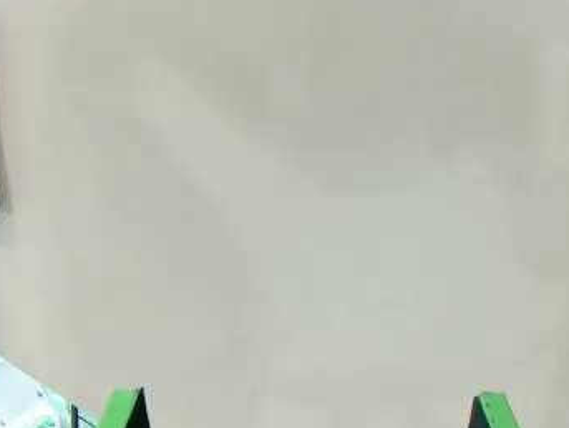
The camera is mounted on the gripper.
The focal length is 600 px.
The spot at (40, 302) is at a depth of 50.0 centimeters.
Out of the spot at (45, 234) and the spot at (307, 52), closest to the camera is the spot at (307, 52).
Between the spot at (80, 304) and the spot at (223, 15), the one closer to the camera is the spot at (223, 15).
Relative to the camera, the spot at (330, 317) sits at a depth of 31.1 centimeters.
The spot at (223, 15) lies at a distance from the spot at (330, 317) of about 17.0 centimeters.
From the spot at (276, 70) to the spot at (307, 52) it is 2.1 centimeters.
The spot at (276, 70) lies at roughly 29.1 centimeters from the camera.
distance from the spot at (45, 234) to the spot at (80, 304) is roughly 6.5 centimeters
